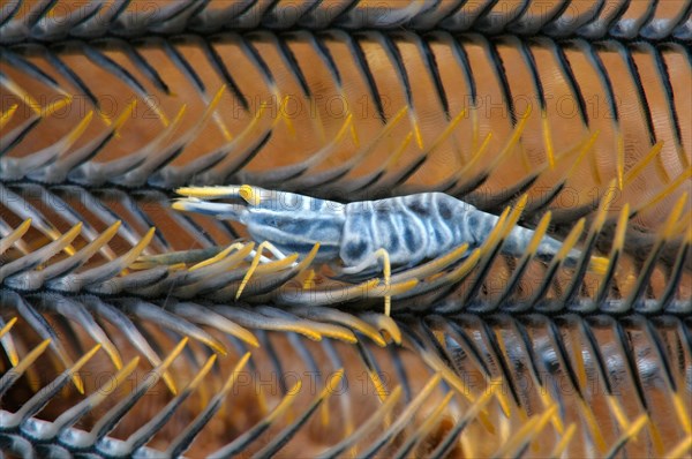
Q1. Okay, and how long is the crinoid shrimp at 363,230, in centimeters? Digits only.
A1. 2.0

